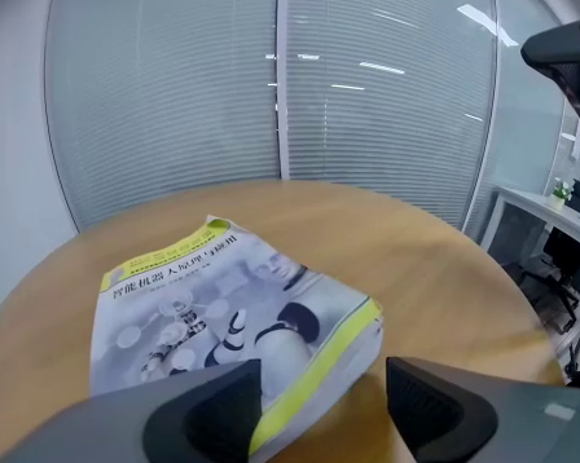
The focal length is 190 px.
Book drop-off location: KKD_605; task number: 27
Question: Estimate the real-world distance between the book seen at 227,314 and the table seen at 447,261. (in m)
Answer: 0.261 m.

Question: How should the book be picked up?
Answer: Grip an edge without creasing the cover

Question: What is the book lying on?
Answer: A wooden table

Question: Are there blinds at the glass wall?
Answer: Yes, there are blinds at the glass wall.

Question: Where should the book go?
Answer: KKD_605

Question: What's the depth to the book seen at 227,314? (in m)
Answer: 0.146 m.

